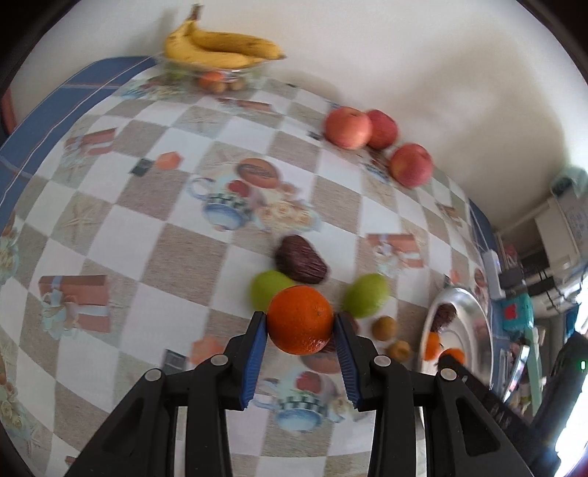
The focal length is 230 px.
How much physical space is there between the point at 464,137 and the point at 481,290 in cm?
34.0

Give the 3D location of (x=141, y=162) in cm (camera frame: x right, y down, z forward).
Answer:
(-16.9, -10.3, 18.6)

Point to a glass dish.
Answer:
(235, 73)

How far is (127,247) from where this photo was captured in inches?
6.21

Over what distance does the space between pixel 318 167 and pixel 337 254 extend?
0.118 m

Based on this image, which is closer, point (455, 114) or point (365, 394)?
point (365, 394)

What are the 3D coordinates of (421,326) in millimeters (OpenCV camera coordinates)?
(159, 87, 249)

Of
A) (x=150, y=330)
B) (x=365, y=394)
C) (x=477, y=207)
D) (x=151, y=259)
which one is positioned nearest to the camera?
(x=365, y=394)

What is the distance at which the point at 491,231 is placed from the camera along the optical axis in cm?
50.4

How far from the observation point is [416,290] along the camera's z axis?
264 mm

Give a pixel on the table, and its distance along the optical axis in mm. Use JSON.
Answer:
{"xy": [121, 235], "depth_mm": 159}

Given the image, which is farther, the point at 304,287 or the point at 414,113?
the point at 414,113

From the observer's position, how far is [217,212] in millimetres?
203

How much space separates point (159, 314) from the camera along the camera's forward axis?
0.152m

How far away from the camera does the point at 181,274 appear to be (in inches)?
6.74

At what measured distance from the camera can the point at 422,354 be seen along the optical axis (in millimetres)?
194

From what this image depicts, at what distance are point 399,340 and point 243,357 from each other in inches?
8.37

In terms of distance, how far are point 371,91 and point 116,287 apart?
0.502m

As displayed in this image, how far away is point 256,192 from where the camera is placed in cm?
22.6
